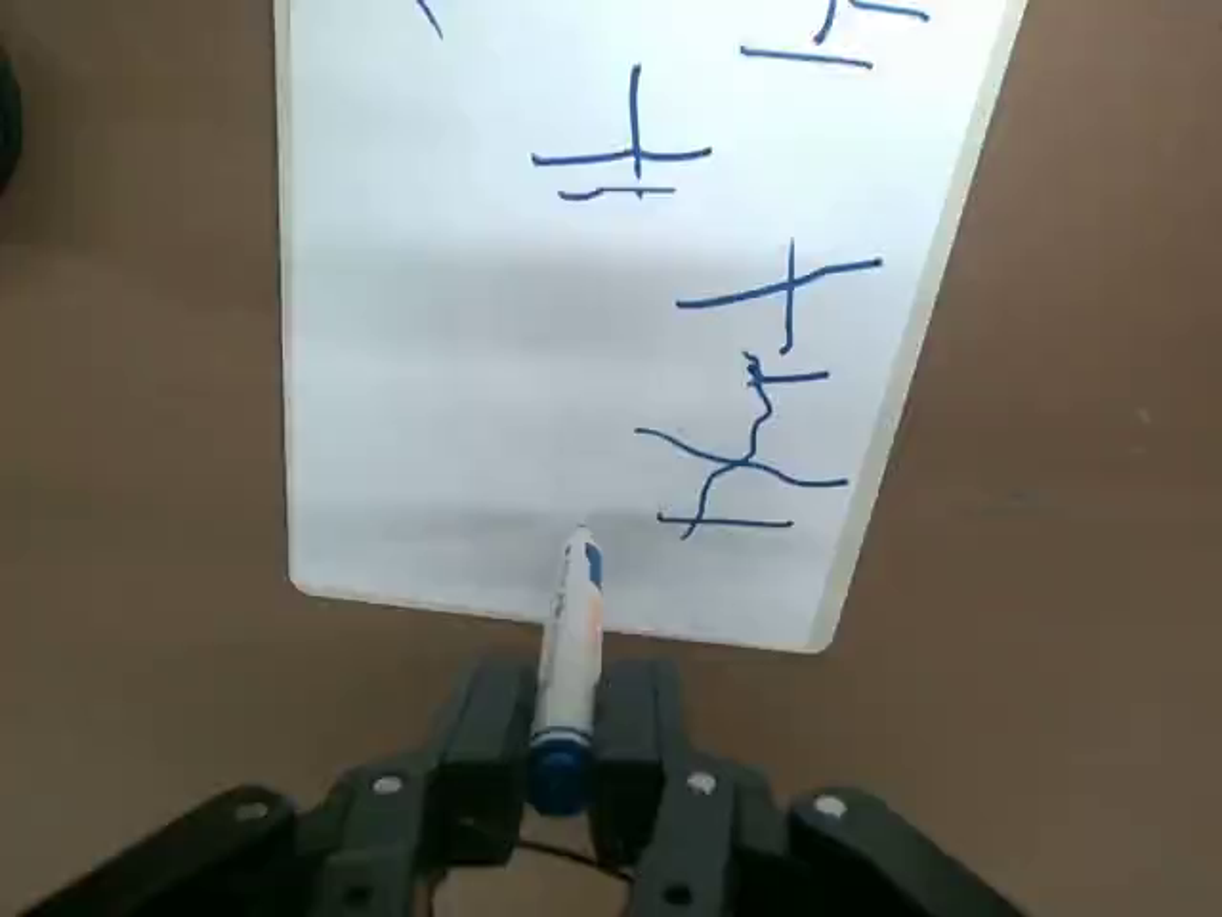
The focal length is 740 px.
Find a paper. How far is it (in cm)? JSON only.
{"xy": [617, 249], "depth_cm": 24.5}
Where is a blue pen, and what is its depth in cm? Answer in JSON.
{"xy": [569, 763], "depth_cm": 12.2}
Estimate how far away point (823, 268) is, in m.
0.247
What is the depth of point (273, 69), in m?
0.226
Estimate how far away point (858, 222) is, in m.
0.242
